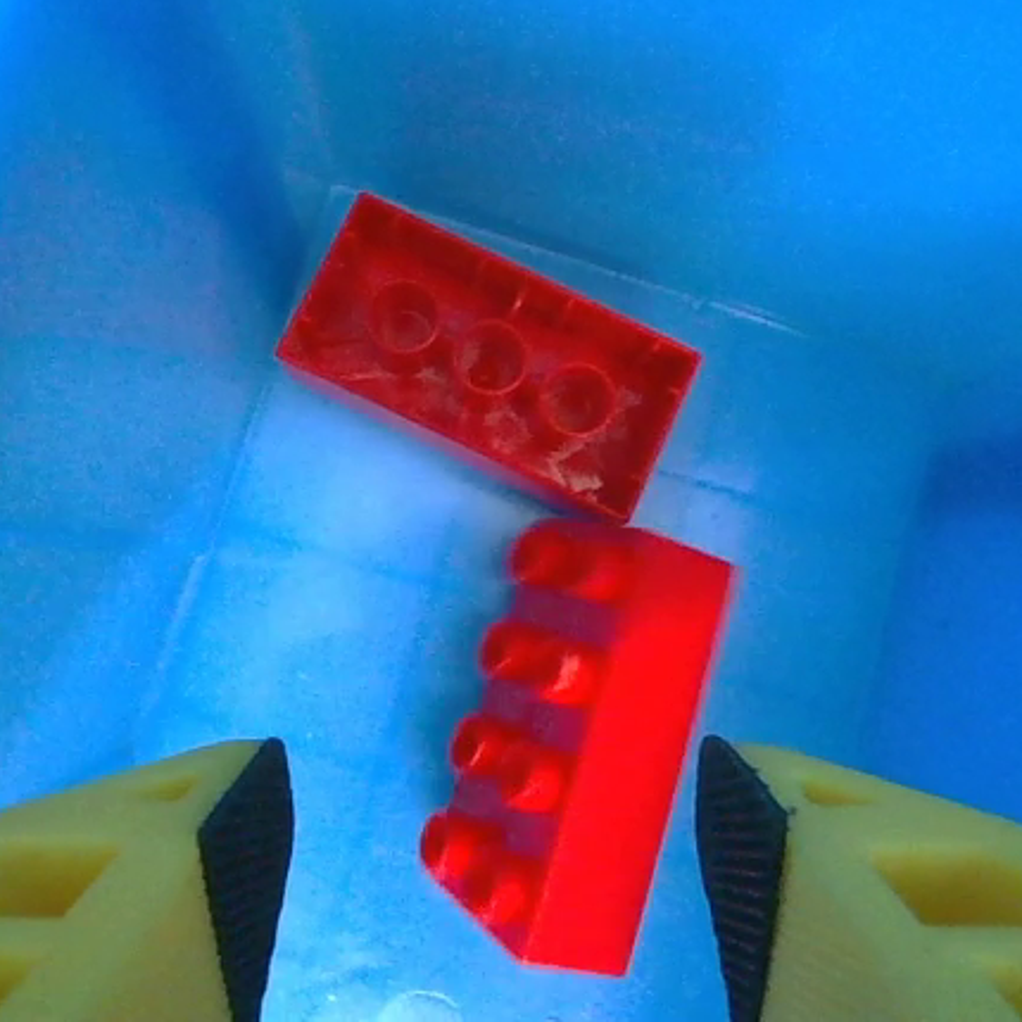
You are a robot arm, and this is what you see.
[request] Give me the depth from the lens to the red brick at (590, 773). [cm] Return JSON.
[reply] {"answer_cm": 13.7}
